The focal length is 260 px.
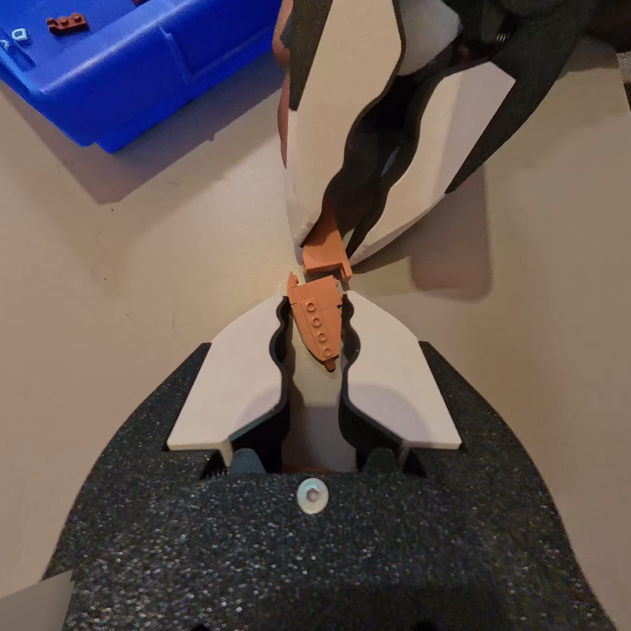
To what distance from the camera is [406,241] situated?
15.8 cm

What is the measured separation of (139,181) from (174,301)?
0.08 meters

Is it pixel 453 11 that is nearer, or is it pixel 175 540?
pixel 175 540

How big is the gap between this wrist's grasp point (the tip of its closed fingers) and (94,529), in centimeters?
11.4

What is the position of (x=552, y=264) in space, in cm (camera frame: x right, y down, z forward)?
(14.2, -3.0, 15.9)

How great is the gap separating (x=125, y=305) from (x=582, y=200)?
282mm

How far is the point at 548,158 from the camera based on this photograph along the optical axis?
172mm

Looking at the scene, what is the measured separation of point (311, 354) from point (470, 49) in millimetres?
140

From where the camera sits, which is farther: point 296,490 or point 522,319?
point 522,319

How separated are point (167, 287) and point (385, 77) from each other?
13.7 centimetres

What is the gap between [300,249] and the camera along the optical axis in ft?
0.51

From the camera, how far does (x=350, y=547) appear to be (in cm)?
4.3

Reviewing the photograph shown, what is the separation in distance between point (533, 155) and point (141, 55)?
0.23m

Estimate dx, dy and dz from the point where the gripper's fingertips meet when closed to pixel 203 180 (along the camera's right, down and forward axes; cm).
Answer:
(-6.7, -7.2, 1.6)

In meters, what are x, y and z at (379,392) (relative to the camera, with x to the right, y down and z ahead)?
(0.018, 0.022, 0.075)

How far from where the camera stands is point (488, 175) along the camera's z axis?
0.551 ft

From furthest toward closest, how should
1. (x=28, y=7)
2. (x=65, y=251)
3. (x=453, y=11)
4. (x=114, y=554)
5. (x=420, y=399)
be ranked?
(x=28, y=7) → (x=65, y=251) → (x=453, y=11) → (x=420, y=399) → (x=114, y=554)

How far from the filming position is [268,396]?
7.4cm

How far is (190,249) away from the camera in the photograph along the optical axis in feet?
0.50

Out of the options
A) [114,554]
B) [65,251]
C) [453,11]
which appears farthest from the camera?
[65,251]

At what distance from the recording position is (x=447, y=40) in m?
0.10

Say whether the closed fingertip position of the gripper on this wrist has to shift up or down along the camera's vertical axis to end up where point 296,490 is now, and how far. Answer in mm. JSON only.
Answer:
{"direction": "down", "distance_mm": 43}

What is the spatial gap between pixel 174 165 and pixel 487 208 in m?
0.19

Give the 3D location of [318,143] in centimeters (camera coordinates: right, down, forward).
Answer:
(0.1, -6.7, 10.2)

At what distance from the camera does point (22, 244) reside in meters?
0.15

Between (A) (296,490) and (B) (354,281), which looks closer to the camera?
(A) (296,490)

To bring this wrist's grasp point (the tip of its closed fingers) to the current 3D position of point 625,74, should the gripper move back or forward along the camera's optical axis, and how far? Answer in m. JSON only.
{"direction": "forward", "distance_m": 0.043}
